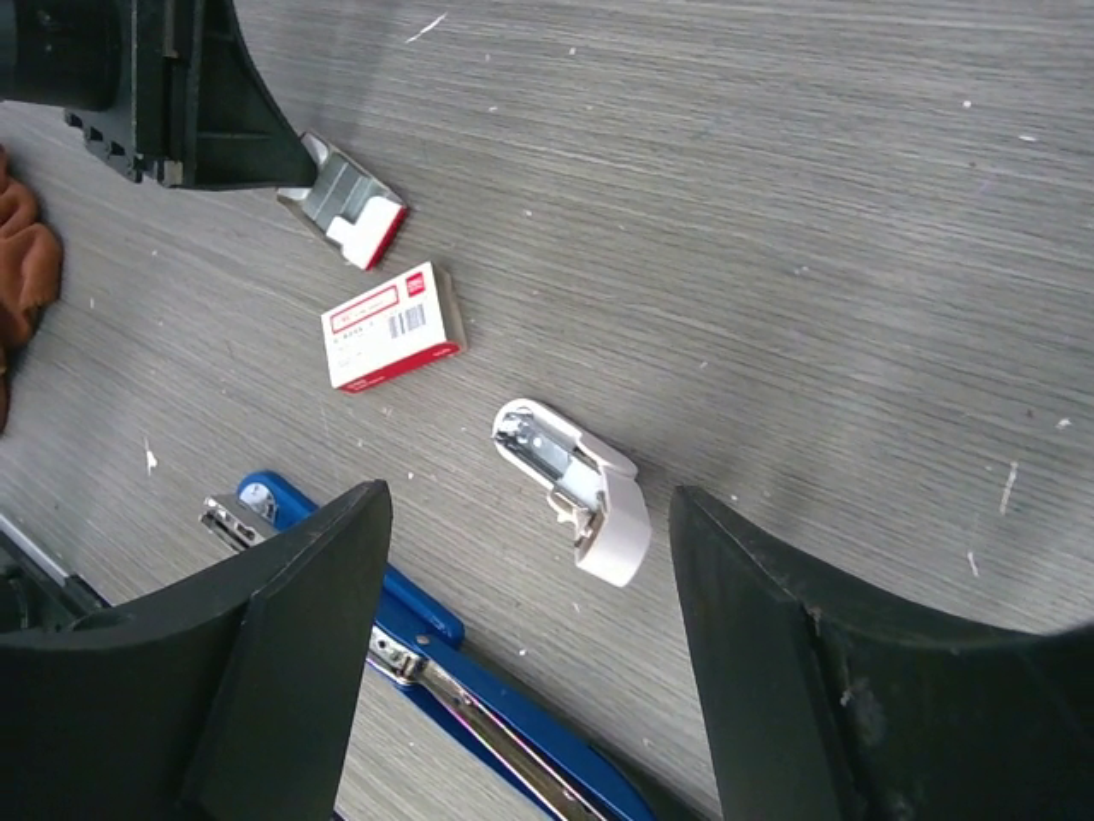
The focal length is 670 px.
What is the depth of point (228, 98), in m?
0.29
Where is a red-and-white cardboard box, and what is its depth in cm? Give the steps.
Pixel: (400, 325)
Opposite edges: (374, 289), (406, 370)
Apparent size = sqrt((406 - 374)**2 + (370 - 289)**2) = 87 px
True size ~ 4.1 cm
Distance = focal length * true size / apparent size = 670 * 4.1 / 87 = 31.6 cm
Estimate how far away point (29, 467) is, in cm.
46.8
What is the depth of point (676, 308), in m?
0.26
